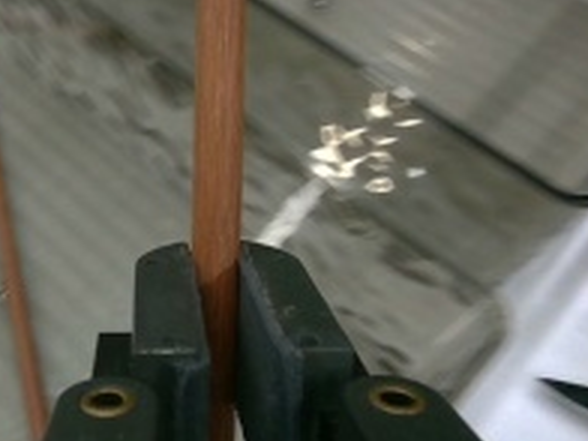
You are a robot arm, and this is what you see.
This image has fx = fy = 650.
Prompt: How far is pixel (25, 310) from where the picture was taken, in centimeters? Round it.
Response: 22

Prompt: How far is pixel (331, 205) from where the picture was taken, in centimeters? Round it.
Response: 26

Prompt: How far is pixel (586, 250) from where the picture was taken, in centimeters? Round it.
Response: 26

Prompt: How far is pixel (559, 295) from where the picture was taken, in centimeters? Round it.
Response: 25

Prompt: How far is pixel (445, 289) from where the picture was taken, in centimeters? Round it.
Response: 25

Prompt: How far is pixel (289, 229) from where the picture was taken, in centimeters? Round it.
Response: 25

